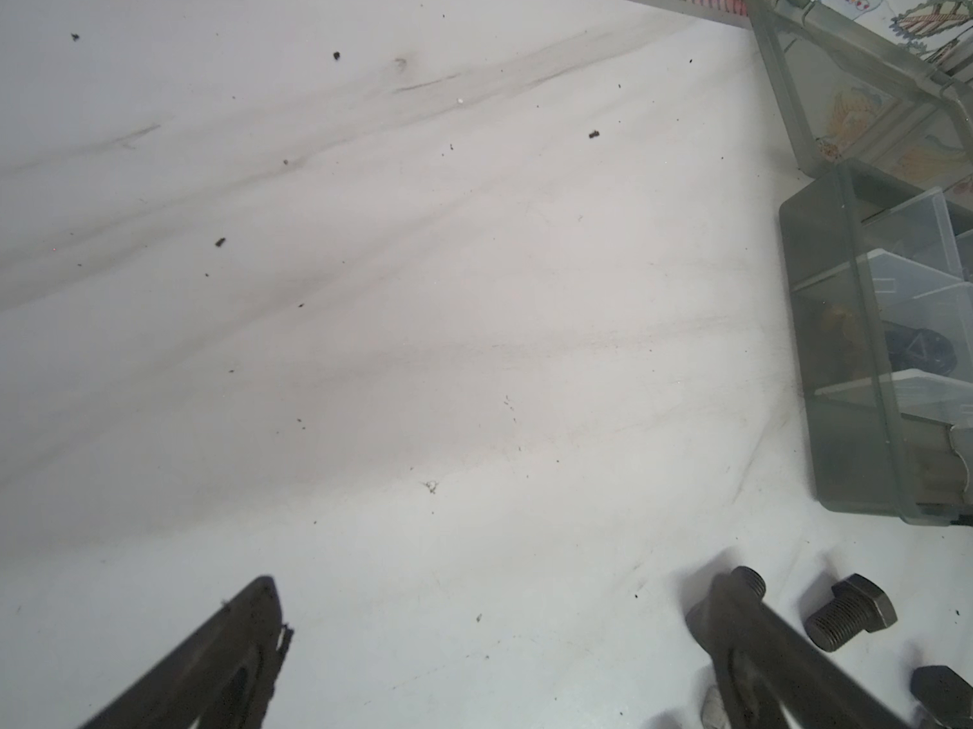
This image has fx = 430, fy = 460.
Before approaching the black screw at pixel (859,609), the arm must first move 0.184m right and 0.117m down.
